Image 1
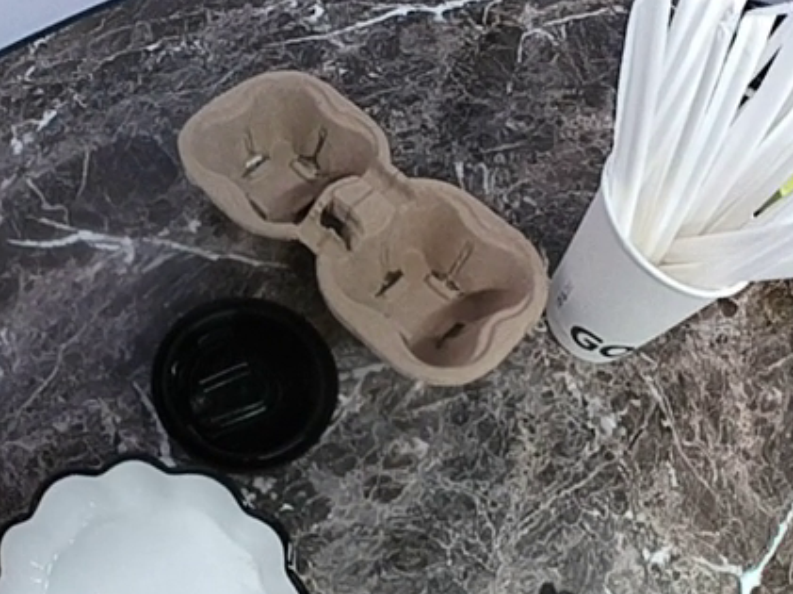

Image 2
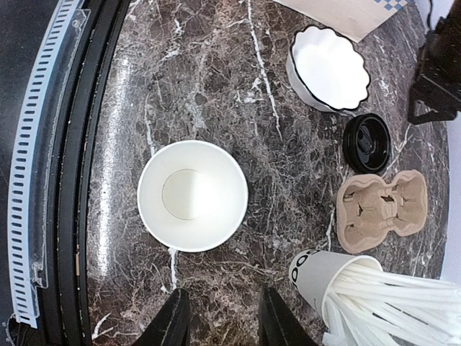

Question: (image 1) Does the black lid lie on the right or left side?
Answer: Left

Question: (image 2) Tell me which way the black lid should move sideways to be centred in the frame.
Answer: Left

